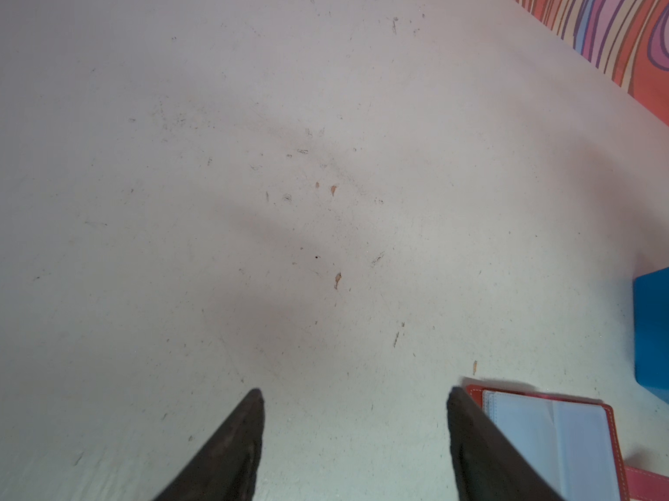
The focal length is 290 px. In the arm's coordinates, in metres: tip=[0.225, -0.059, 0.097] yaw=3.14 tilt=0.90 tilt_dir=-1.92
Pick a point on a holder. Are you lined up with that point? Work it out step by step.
Holder: pixel (571, 439)
Spot straight below the gripper: (293, 386)
Gap right in the image ≈ 0.215 m
Gap up in the image ≈ -0.043 m
Image right, in the arm's axes = (cos(yaw), sin(yaw)) = (cos(3.14), sin(3.14)) = (-1.000, 0.002)
Image up, in the arm's axes = (-sin(yaw), cos(yaw)) = (-0.002, -1.000)
Move = gap right × image right + gap up × image up = 0.215 × (-1.000, 0.002) + (-0.043) × (-0.002, -1.000) = (-0.215, 0.043) m
Target = tip + move = (0.225, -0.059) + (-0.215, 0.043) = (0.010, -0.016) m
Length of the move = √((-0.215)² + 0.043²) = 0.219 m
Lined up (within 0.02 m)? 0.219 ≥ 0.02, so no
